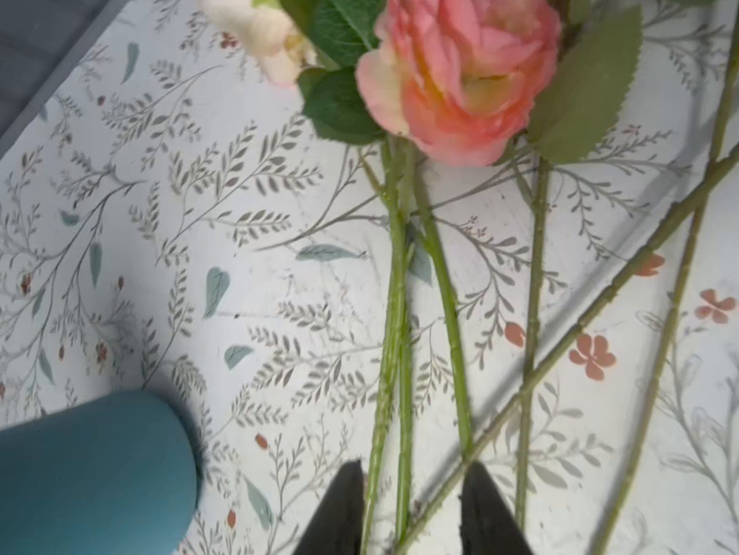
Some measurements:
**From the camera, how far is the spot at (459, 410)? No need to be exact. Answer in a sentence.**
The spot at (459, 410) sits about 7 inches away.

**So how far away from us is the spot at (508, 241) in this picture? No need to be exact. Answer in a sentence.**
The camera is 7 inches from the spot at (508, 241).

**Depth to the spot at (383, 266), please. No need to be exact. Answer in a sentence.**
The depth is 8 inches.

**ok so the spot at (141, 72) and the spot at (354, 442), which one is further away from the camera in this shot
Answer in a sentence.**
The spot at (141, 72) is farther.

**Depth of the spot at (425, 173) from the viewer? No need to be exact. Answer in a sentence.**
It's 7 inches away.

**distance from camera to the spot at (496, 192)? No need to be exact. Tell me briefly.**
Approximately 7 inches.

